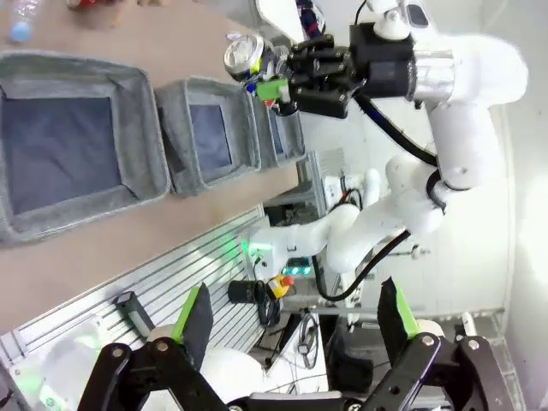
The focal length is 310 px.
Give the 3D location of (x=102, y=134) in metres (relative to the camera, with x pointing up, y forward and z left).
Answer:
(0.125, 0.444, 0.286)

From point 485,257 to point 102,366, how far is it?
413.7cm

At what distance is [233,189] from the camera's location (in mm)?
809

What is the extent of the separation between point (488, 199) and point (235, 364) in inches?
145.87

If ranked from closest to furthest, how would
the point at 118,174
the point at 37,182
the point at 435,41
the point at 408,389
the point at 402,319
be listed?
1. the point at 408,389
2. the point at 402,319
3. the point at 435,41
4. the point at 37,182
5. the point at 118,174

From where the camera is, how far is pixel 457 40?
0.29 meters

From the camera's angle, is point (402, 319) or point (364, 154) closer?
point (402, 319)

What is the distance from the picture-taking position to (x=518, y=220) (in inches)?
109.91

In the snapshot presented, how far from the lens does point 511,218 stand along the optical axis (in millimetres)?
2965

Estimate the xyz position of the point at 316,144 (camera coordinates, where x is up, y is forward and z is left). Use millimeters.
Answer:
(821, 3805, -492)

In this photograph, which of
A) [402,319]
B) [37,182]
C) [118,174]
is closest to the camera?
[402,319]

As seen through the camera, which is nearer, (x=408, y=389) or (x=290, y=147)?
(x=408, y=389)

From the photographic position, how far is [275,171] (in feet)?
3.48

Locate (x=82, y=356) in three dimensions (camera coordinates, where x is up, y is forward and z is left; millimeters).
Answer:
(-261, 435, 347)

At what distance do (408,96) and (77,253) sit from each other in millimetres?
497

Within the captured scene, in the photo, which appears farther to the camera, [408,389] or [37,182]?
[37,182]

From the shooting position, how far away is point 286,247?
42.11 inches

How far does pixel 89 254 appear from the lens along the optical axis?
41.3 cm

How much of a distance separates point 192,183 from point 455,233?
361.4 cm

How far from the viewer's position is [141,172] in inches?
19.69

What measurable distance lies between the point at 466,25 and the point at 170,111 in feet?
12.35

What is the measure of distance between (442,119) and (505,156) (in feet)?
11.44

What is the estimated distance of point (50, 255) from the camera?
13.76 inches
